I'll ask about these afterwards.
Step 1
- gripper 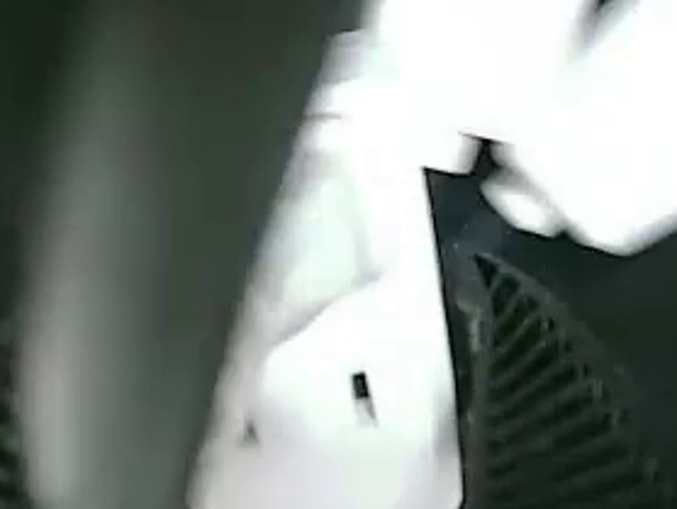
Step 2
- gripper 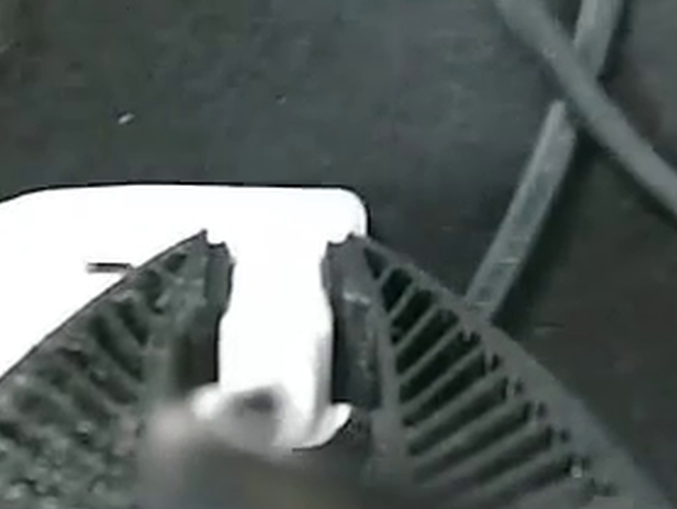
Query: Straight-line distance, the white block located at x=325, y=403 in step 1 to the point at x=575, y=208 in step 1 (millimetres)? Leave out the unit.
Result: 78
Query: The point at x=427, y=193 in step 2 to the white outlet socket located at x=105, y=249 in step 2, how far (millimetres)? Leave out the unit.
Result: 43
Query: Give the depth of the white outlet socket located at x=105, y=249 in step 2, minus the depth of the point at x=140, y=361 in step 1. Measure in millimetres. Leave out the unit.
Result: 45
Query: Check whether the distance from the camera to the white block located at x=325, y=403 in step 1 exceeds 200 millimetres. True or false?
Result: false
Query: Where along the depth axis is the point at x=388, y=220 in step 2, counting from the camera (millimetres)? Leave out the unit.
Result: 152
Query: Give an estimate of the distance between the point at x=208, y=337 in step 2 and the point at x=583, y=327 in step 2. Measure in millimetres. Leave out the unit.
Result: 55
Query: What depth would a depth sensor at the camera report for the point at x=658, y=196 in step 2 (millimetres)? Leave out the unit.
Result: 142
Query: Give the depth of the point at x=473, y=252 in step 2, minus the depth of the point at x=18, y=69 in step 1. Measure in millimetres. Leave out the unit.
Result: -36
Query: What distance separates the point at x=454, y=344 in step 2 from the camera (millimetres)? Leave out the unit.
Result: 113
